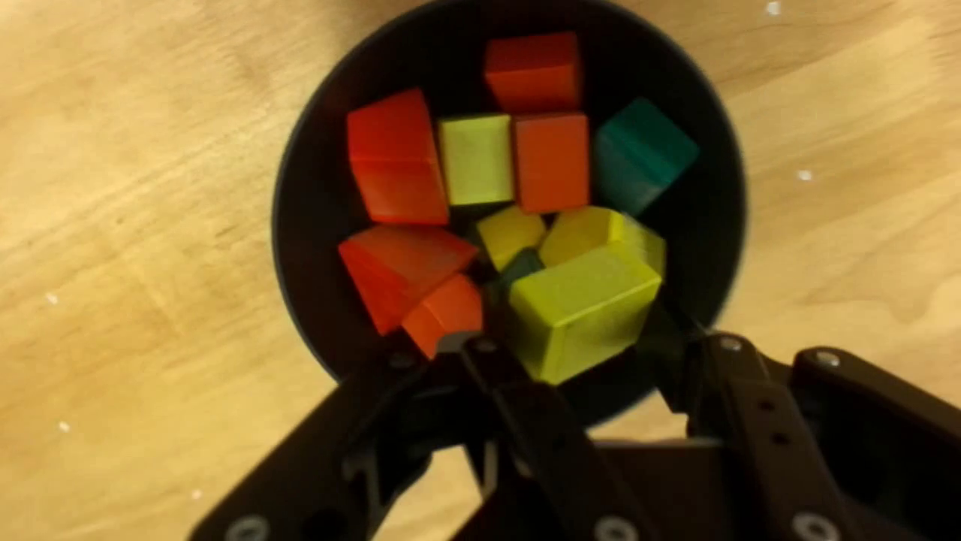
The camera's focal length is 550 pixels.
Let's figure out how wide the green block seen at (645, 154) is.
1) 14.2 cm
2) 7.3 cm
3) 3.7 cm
3)

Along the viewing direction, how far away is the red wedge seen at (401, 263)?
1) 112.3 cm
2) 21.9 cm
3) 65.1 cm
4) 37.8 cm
2)

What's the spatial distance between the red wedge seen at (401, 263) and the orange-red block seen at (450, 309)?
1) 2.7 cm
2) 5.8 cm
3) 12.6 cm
1)

